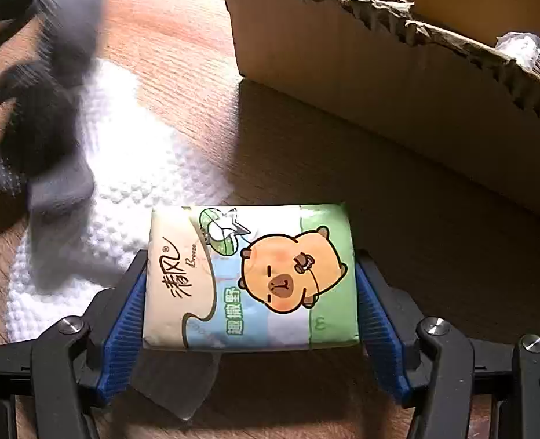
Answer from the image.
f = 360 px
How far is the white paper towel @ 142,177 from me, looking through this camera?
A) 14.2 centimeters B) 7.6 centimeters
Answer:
A
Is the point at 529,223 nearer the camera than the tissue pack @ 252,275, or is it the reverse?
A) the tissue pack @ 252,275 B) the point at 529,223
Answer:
A
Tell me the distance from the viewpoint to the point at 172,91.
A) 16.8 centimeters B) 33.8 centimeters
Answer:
A
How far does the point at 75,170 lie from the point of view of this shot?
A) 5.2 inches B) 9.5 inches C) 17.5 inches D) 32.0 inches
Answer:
A
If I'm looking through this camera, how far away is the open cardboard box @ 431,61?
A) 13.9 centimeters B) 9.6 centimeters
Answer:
B
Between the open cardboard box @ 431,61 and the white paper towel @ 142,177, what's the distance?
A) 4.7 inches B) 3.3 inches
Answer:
A
